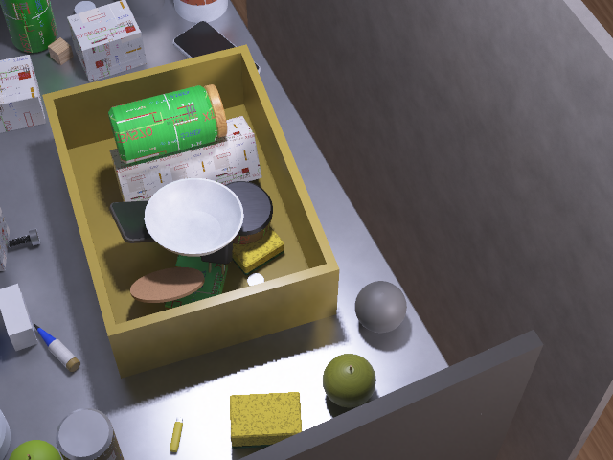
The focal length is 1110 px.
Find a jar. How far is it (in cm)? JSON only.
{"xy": [168, 123], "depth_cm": 148.9}
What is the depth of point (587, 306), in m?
1.609
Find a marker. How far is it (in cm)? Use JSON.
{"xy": [59, 351], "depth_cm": 145.5}
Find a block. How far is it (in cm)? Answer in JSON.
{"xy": [16, 317], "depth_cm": 145.2}
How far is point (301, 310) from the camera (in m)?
1.465
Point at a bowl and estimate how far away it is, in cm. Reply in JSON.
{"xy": [193, 217], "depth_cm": 150.4}
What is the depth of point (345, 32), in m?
2.137
